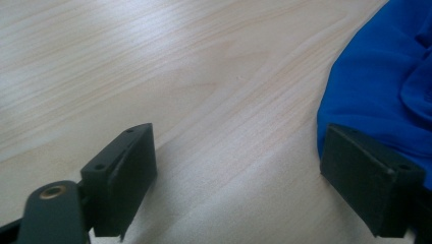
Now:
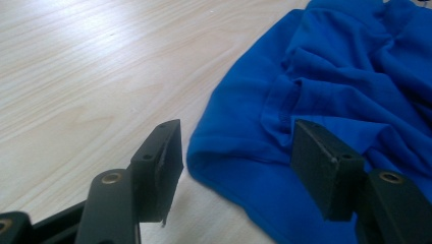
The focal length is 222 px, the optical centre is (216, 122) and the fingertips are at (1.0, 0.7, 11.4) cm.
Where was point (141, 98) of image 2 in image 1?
[246, 65]
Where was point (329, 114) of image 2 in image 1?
out of view
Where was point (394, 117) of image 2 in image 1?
out of view
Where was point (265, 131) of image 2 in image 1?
[411, 113]
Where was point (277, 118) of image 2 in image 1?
[423, 99]
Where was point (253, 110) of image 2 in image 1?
[386, 88]
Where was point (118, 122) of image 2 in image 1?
[223, 90]
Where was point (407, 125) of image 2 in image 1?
out of view
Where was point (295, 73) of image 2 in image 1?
out of view
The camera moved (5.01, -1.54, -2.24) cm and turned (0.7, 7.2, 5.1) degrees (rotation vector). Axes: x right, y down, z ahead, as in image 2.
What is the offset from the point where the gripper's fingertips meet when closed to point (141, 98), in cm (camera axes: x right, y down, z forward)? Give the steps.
In image 1: (246, 65)
Lens distortion: small
Without the rotation = (246, 65) rotated by (-0.7, -7.2, -5.1) degrees = (213, 67)
Shift in x = 213 − 141 = 72 px
Pixels from centre = 213 − 216 = -3 px
Depth = (focal length × move right − pixels from centre × move ahead) / shift = (222 × 5.01 − (-3) × (-2.24)) / 72 = (1112.22 − 6.72) / 72 = 1105.5 / 72 = 15.4 cm
Right of the camera = (x − centre x) × depth / focal length = (141 − 216) × 15.4 / 222 = -5.2 cm
Down from the camera = (y − centre y) × depth / focal length = (98 − 122) × 15.4 / 222 = -1.7 cm
Offset = (right, down, depth) − fingertips = (-5.2, -1.7, 15.4) − (1.0, 0.7, 11.4) = (-6.2, -2.4, 4.0) cm
Between the fingers? no
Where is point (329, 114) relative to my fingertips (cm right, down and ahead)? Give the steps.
In image 1: out of view, so can't triangulate
Depth ≈ 13.5 cm
Right of the camera = (x − centre x) × depth / focal length = (329 − 216) × 13.5 / 222 = 6.9 cm
Down from the camera = (y − centre y) × depth / focal length = (114 − 122) × 13.5 / 222 = -0.5 cm
Offset = (right, down, depth) − fingertips = (6.9, -0.5, 13.5) − (1.0, 0.7, 11.4) = (5.9, -1.2, 2.1) cm
Between the fingers? no
